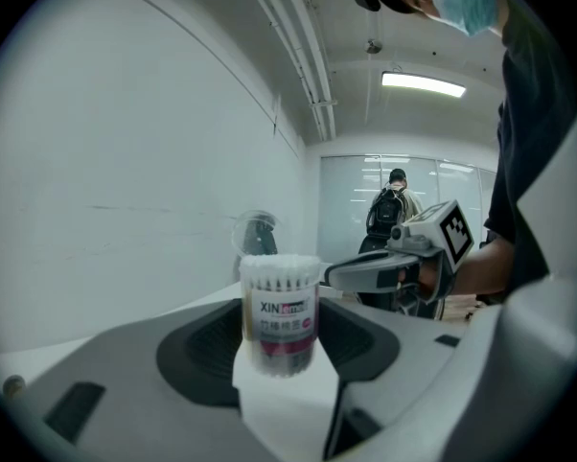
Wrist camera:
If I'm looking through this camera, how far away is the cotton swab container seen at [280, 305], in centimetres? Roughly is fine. 7
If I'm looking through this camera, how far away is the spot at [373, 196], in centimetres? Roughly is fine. 234
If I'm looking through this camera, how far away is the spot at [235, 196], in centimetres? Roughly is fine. 95
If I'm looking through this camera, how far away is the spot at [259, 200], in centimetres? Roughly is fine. 124
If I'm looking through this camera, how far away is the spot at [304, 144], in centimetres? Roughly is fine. 256
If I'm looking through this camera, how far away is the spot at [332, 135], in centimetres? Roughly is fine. 236
